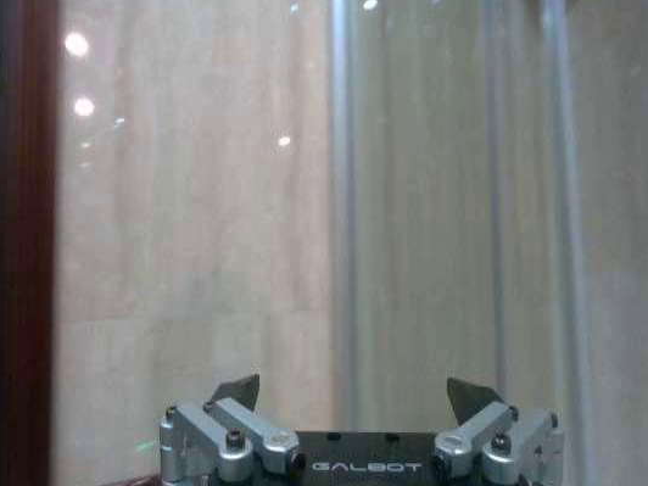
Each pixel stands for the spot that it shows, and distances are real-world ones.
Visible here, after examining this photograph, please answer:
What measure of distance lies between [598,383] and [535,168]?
52.4 centimetres

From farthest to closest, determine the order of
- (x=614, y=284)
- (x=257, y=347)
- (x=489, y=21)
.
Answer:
1. (x=614, y=284)
2. (x=257, y=347)
3. (x=489, y=21)

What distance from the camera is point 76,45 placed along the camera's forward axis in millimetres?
669

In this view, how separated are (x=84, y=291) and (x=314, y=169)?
18.49 inches

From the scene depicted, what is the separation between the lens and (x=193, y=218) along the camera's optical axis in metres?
0.742

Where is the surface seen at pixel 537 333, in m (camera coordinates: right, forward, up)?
(0.668, 1.217, -0.211)

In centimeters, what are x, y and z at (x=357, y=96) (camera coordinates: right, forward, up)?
(7.2, 87.4, 24.1)

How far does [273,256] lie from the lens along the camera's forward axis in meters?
0.815

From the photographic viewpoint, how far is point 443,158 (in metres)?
0.784

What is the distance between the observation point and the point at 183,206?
2.411 ft

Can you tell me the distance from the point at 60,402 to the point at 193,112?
1.409ft

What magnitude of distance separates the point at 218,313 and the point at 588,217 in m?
1.090

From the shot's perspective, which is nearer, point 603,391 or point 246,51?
point 246,51

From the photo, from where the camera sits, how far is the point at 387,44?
0.846 meters

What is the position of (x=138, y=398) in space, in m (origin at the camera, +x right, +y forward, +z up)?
(-0.318, 0.677, -0.200)

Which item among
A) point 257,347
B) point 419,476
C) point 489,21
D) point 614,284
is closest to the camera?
point 419,476

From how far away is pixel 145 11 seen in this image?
727 mm

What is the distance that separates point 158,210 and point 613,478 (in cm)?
130.1

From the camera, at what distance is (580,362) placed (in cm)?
47.6

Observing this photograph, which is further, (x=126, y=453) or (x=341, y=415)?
(x=341, y=415)

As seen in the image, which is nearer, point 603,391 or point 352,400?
point 352,400

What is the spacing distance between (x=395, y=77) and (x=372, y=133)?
0.098 metres

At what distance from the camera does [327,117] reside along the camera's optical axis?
35.49 inches
